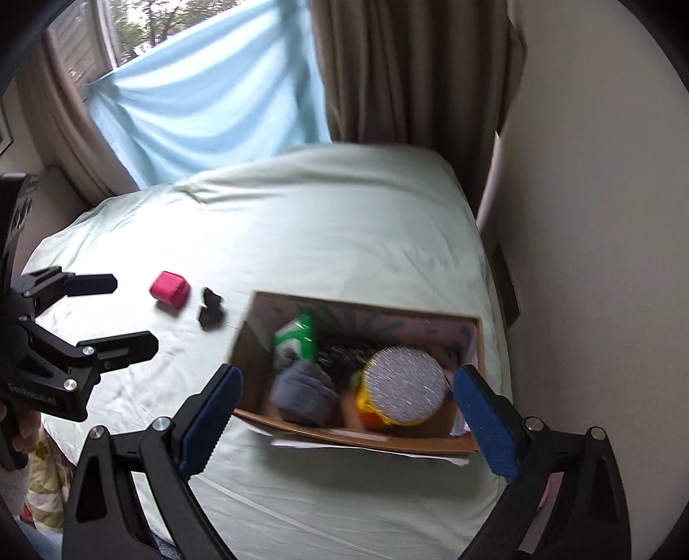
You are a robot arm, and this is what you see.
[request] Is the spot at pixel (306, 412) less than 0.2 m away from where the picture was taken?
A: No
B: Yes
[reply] A
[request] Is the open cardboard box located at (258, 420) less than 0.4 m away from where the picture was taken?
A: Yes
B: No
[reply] A
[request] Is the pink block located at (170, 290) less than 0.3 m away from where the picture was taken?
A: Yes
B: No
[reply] B
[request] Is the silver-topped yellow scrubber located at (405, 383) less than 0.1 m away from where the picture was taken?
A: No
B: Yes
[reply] A
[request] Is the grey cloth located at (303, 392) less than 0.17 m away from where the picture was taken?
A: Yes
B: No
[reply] B
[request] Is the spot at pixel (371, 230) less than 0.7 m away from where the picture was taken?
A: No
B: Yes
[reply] B
